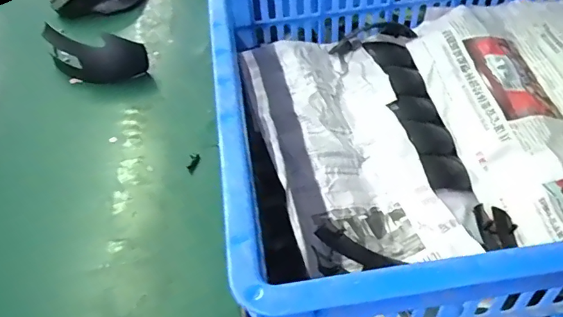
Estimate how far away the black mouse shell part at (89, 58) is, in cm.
49.3
